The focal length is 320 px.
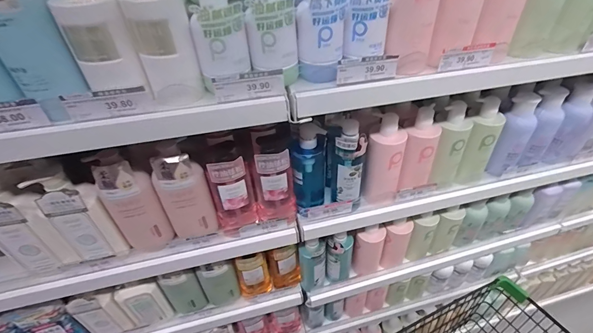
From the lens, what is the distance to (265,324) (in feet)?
3.531

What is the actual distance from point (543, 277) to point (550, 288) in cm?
12.0

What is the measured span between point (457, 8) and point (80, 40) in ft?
1.709

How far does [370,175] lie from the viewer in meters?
0.684

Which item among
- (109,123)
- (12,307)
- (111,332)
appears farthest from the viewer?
(111,332)

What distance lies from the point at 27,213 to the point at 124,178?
156 millimetres

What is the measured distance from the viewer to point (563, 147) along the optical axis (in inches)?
30.21

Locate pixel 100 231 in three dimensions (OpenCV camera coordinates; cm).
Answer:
(-34.5, 11.7, 59.5)

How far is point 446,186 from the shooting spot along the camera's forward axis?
0.752 meters

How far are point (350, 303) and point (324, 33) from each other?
3.067 ft

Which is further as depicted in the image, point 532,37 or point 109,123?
point 532,37

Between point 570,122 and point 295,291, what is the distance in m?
0.813

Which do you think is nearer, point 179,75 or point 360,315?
point 179,75

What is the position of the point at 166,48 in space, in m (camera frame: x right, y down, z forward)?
(-0.161, -0.147, 0.418)

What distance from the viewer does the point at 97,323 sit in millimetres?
771

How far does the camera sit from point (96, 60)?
15.74 inches

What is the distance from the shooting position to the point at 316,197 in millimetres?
723

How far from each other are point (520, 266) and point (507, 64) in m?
1.015

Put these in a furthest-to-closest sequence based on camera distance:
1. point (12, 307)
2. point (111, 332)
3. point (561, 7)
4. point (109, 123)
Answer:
point (111, 332) → point (12, 307) → point (561, 7) → point (109, 123)

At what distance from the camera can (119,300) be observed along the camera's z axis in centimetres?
74.1

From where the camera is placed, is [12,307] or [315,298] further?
[315,298]

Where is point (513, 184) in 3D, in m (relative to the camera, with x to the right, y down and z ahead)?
(0.572, 0.049, 0.804)

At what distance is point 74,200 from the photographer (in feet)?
1.752
